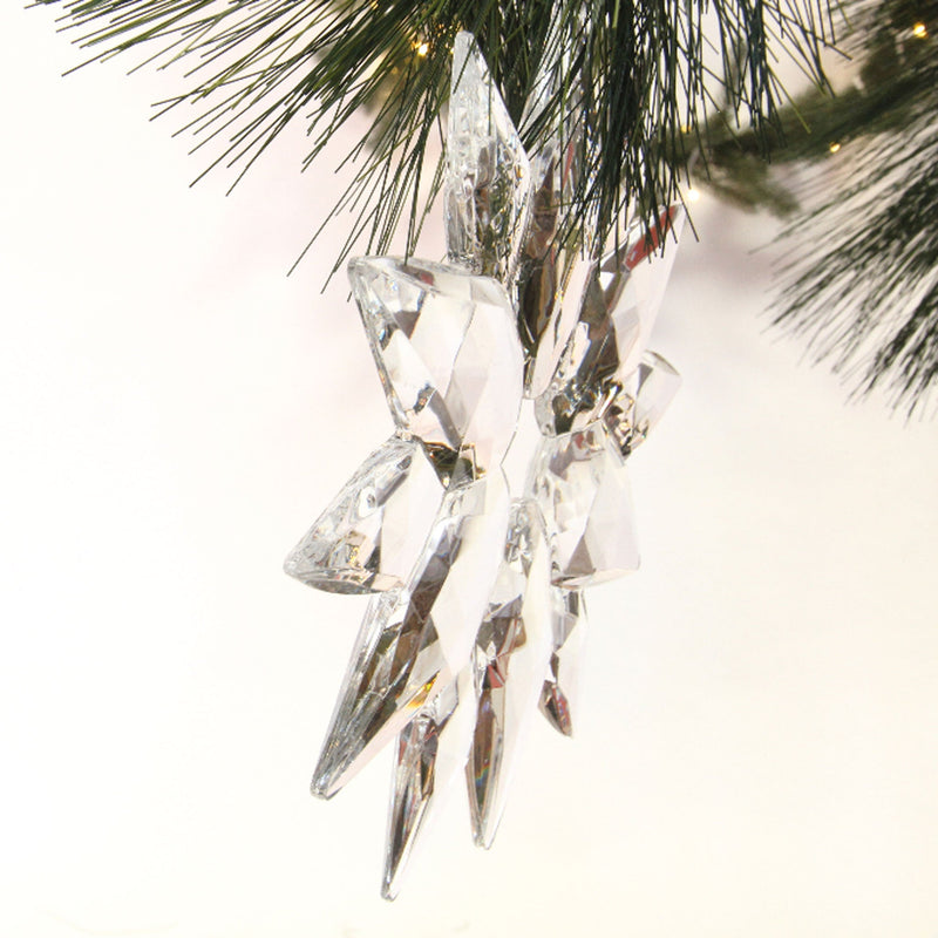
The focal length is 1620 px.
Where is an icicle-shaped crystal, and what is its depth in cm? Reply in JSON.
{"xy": [508, 666], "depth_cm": 27.9}
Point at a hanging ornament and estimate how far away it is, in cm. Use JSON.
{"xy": [449, 478], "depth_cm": 25.4}
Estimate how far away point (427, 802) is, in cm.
27.0
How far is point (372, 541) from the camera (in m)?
0.253
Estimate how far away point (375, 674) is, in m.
0.259
